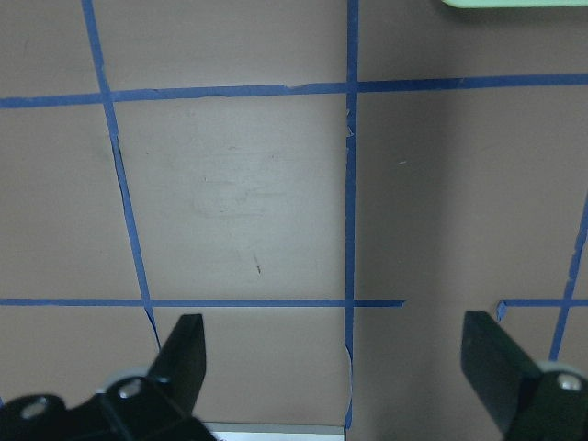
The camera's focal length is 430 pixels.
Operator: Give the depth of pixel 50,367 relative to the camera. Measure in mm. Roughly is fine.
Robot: 556
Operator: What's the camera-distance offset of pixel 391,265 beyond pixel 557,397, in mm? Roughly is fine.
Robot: 376
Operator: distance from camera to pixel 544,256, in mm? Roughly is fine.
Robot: 454
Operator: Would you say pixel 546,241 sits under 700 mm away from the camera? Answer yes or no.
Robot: yes
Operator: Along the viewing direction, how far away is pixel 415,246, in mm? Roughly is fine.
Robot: 459
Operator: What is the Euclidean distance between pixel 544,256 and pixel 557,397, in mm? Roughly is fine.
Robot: 413
